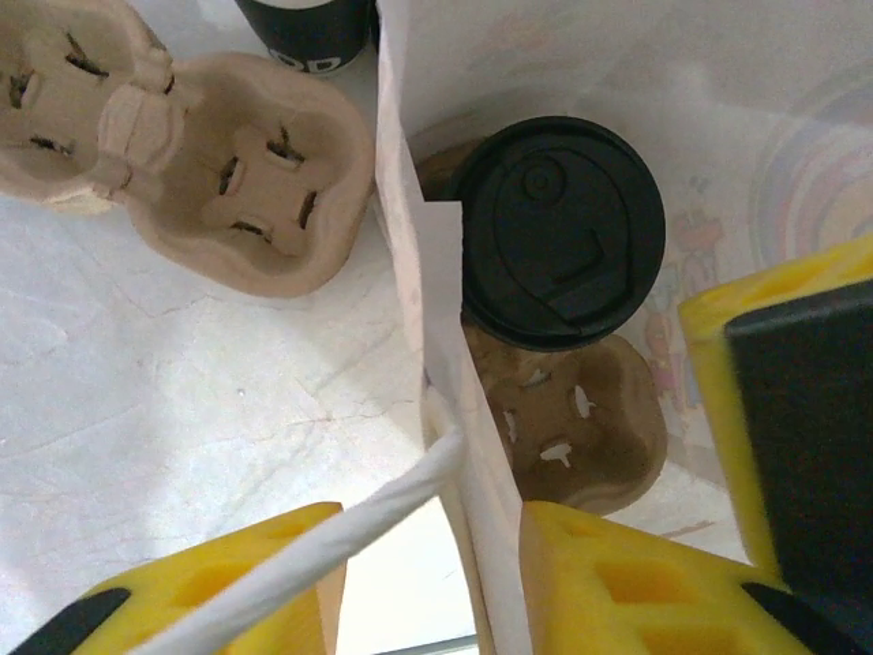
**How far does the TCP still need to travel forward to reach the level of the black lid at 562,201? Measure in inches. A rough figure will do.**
It's 5 in.

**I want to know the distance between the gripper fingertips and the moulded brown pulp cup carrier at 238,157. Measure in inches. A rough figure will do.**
It measures 10 in.

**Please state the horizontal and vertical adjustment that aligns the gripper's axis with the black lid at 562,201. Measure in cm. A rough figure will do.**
It's 5 cm to the right and 3 cm up.

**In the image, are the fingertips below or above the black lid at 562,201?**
In the image, the fingertips are below the black lid at 562,201.

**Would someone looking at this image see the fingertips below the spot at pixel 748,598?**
No.

